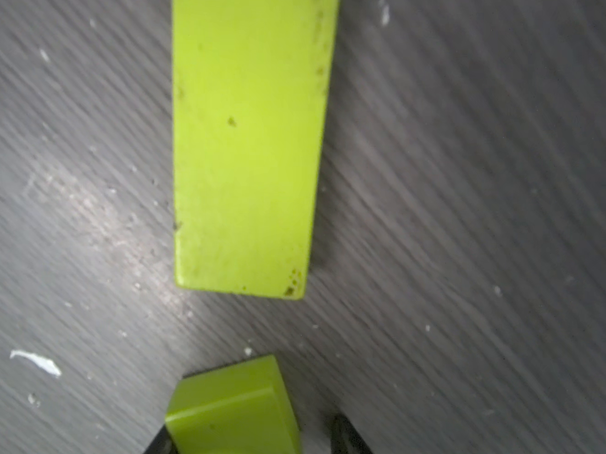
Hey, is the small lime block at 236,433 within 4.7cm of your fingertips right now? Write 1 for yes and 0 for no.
1
